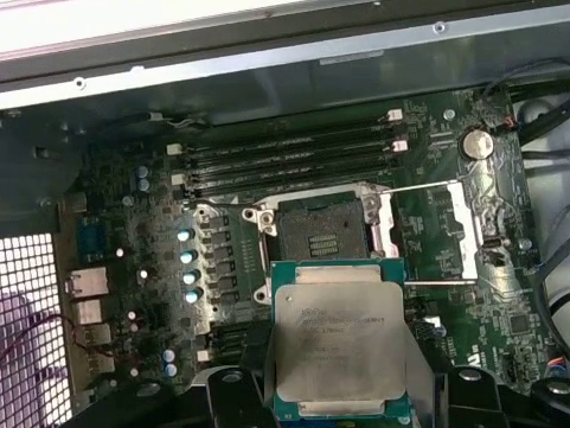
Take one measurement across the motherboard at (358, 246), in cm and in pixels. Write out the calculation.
Actual size ≈ 30.7 cm
Edge pixels: (70, 259), (533, 239)
Size in pixels = √((533 − 70)² + (259 − 239)²) = 463 px
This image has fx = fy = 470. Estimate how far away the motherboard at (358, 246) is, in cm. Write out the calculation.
Distance from the camera = focal length × actual size / size in pixels = 470 × 30.7 / 463 = 31.2 cm
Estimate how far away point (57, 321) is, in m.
0.279
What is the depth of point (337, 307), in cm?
15.8
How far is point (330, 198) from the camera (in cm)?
31.9
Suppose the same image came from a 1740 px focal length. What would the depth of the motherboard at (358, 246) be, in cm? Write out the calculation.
Distance from the camera = focal length × actual size / size in pixels = 1740 × 30.7 / 463 = 115.4 cm
